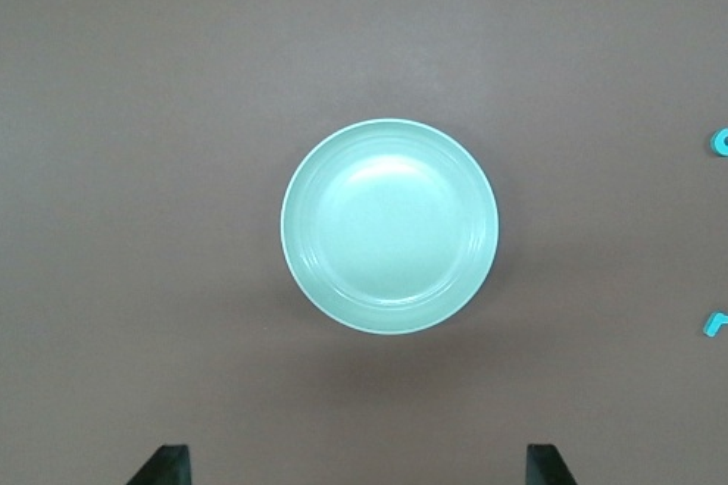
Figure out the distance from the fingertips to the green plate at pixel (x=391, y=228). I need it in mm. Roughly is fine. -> 377 mm
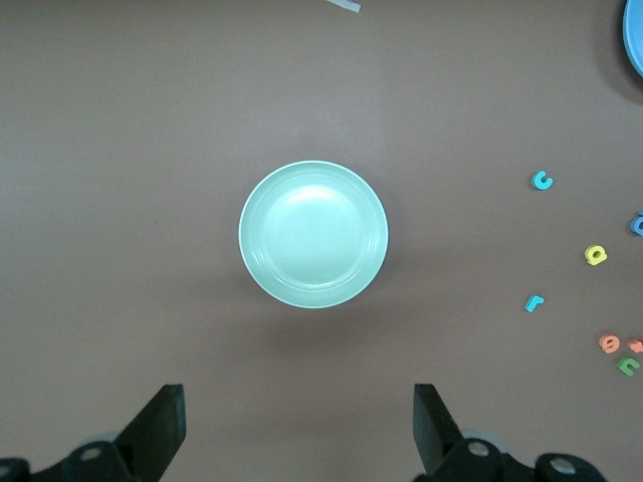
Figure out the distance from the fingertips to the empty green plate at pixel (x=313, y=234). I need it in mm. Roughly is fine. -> 376 mm
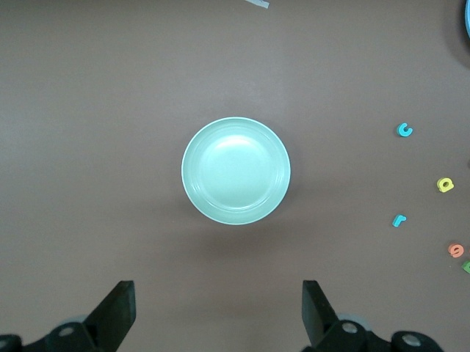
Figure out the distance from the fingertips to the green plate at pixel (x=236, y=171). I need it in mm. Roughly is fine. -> 377 mm
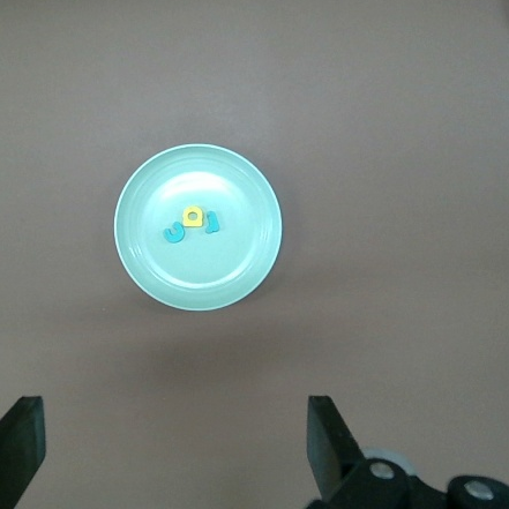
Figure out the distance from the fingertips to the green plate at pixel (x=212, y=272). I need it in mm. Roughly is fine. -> 386 mm
